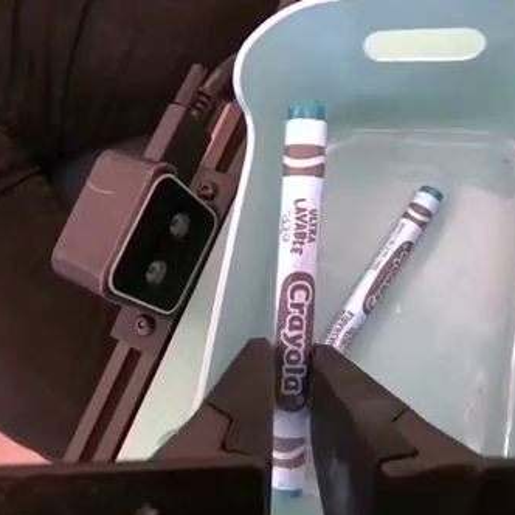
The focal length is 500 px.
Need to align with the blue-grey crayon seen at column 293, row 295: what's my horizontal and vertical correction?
left: 0.0 inches, up: 0.6 inches
